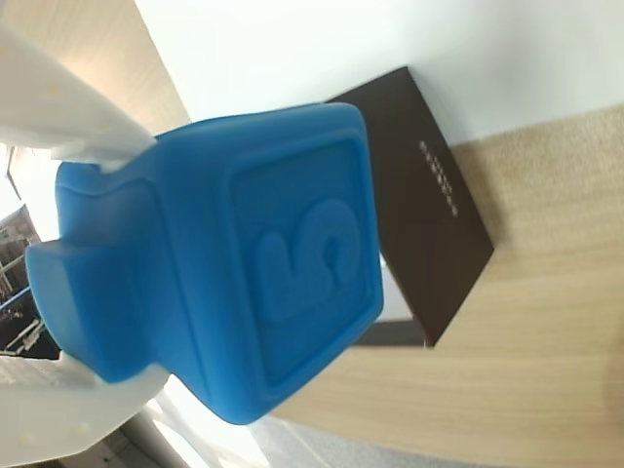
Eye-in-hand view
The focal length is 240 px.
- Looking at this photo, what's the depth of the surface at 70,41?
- Close to 37.0cm.
